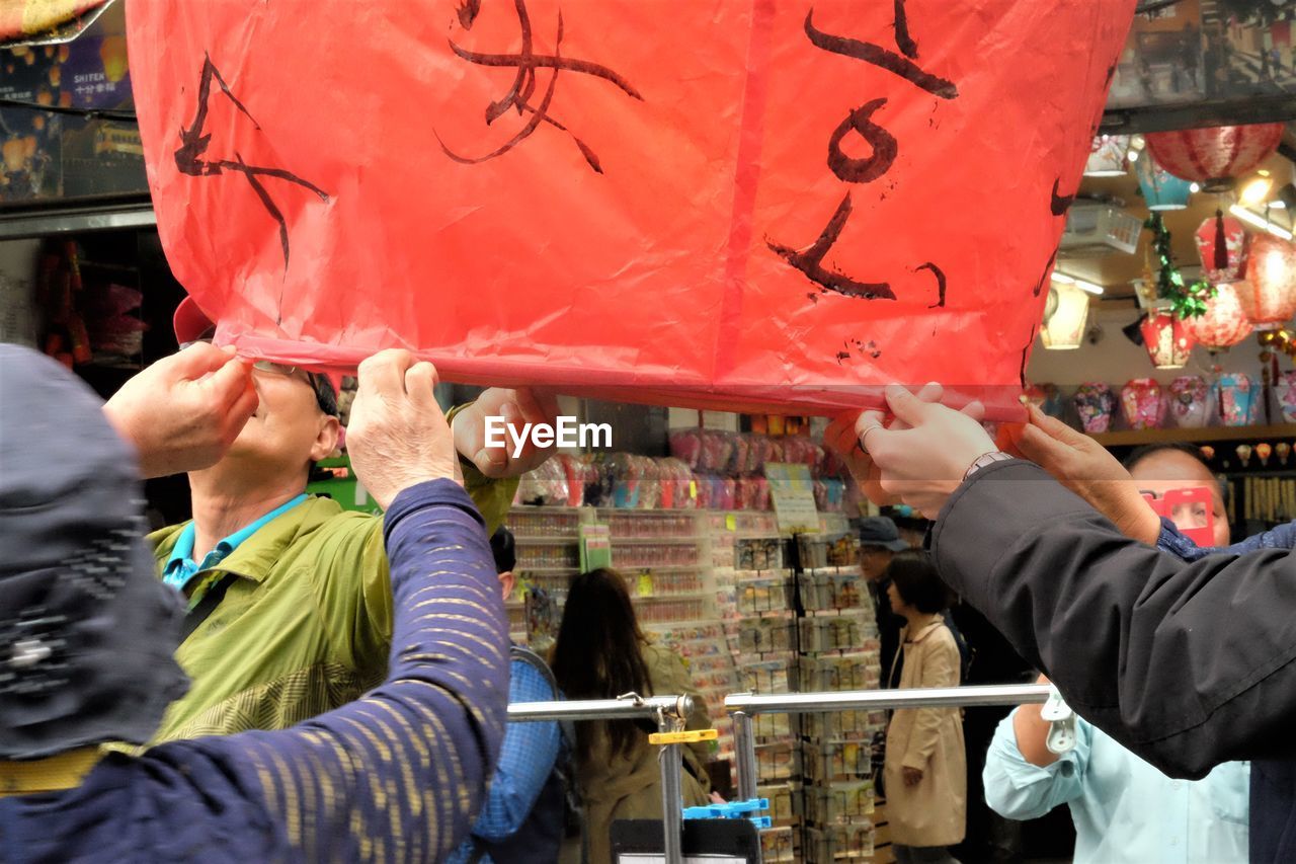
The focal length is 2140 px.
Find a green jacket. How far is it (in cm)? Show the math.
Position in the image: (297, 619)
Opposite edges: (154, 740), (473, 469)
Apparent size = sqrt((473 - 154)^2 + (740 - 469)^2) = 419 px
Real size ≈ 50.9 cm
Distance = focal length * real size / apparent size = 2140 * 50.9 / 419 = 260.0 cm
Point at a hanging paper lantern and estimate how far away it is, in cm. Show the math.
Position in the image: (1215, 152)
Opposite edges: (1148, 152), (1277, 146)
Apparent size = sqrt((1277 - 1148)^2 + (152 - 146)^2) = 129 px
Real size ≈ 29.6 cm
Distance = focal length * real size / apparent size = 2140 * 29.6 / 129 = 491.0 cm
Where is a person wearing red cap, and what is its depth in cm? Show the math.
Position in the image: (297, 555)
Opposite edges: (180, 738), (487, 392)
Apparent size = sqrt((487 - 180)^2 + (738 - 392)^2) = 463 px
Real size ≈ 57.0 cm
Distance = focal length * real size / apparent size = 2140 * 57.0 / 463 = 263.5 cm
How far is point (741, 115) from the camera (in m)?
2.13
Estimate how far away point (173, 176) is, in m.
2.27
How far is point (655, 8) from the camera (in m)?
2.11
